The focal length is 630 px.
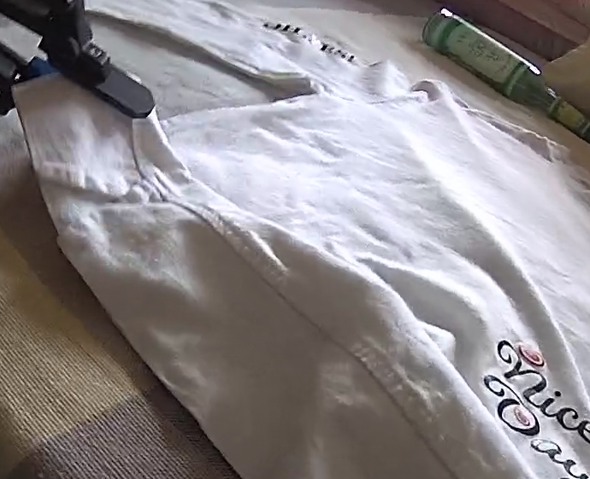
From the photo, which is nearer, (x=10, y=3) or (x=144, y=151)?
(x=10, y=3)

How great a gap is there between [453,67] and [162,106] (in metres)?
0.408

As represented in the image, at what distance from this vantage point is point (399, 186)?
0.383 metres

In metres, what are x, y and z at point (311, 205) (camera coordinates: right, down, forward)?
(0.009, -0.018, 0.330)

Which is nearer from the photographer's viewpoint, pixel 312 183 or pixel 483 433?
pixel 483 433

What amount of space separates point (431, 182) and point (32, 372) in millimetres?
272

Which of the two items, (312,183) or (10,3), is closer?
(10,3)

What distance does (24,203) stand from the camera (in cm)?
27.4

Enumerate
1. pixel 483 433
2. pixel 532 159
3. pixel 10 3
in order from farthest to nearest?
pixel 532 159, pixel 10 3, pixel 483 433

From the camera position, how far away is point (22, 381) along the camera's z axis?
19.9 centimetres

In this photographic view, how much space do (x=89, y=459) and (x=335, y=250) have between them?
164mm

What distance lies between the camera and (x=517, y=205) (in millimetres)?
422

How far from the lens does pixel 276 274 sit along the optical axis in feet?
0.741

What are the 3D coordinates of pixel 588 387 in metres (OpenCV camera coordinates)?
(0.144, 0.068, 0.282)

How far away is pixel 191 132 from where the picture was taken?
356mm

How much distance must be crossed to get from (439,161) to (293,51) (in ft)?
0.600

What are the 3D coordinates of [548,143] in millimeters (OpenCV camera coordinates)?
(228, -94, 547)

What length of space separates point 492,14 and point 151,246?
0.897 meters

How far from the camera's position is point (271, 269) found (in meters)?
0.228

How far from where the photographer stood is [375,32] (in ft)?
2.261

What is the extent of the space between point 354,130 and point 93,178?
8.42 inches

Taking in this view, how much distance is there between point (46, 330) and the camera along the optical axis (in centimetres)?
21.9

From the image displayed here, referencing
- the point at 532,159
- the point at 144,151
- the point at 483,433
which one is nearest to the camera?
the point at 483,433
